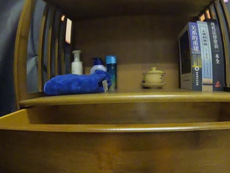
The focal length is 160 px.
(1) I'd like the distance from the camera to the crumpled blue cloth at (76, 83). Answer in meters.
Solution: ~0.440 m.
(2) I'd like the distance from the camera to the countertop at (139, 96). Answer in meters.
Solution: ~0.313 m.
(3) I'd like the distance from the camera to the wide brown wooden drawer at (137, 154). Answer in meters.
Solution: ~0.128 m.
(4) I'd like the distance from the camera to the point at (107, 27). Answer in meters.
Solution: ~0.694 m.
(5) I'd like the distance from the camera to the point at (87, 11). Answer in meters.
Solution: ~0.612 m.
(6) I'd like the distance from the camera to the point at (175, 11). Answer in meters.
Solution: ~0.600 m.
